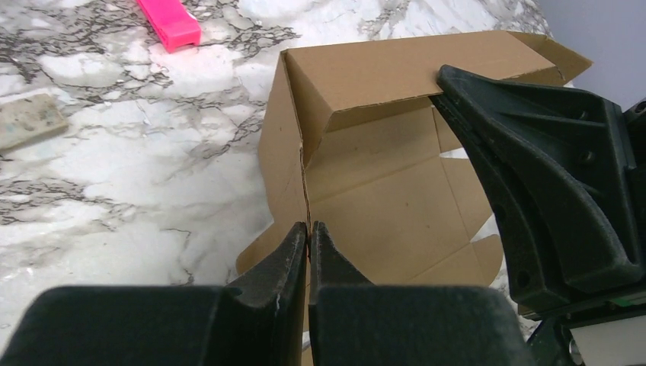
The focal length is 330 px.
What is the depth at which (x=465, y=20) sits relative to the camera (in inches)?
17.64

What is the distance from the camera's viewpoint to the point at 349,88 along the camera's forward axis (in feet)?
0.512

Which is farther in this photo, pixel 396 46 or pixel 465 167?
pixel 465 167

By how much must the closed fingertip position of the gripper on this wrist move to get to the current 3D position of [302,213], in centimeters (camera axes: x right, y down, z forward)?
(-0.4, -0.6, 1.0)

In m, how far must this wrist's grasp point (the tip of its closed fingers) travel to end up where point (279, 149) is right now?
0.059

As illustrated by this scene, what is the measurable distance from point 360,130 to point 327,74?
11.8 centimetres

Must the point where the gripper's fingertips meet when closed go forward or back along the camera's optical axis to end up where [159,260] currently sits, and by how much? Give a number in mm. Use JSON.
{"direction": "forward", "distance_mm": 47}

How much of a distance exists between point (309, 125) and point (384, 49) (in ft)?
0.219

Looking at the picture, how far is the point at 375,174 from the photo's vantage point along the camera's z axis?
279 mm

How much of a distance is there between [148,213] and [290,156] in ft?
0.326

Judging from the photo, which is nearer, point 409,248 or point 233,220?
point 233,220

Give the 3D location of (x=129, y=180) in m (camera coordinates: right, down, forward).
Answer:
(-0.119, -0.004, 0.198)

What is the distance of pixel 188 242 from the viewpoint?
0.207m

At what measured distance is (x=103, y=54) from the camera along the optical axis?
20.6 centimetres

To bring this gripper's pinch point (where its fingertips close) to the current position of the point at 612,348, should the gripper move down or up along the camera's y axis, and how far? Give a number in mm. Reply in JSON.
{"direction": "down", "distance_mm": 44}

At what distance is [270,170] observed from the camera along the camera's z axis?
0.211 m

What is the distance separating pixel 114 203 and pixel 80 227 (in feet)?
0.068

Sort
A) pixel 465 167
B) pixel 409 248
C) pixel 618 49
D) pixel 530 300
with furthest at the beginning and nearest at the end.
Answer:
pixel 618 49, pixel 465 167, pixel 409 248, pixel 530 300

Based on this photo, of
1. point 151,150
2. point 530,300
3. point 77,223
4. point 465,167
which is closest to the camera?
point 530,300

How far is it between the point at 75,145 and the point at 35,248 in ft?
0.195

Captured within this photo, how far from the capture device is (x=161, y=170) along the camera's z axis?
20.9 centimetres

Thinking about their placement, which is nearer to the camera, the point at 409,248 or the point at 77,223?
the point at 77,223

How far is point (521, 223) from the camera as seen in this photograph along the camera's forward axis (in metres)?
0.149

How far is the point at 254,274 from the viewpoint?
87 mm

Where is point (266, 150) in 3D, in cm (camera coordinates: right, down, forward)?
(-3.9, -2.3, 21.4)

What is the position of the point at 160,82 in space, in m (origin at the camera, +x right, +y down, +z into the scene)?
(-0.111, -0.070, 0.220)

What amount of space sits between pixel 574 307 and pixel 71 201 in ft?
0.812
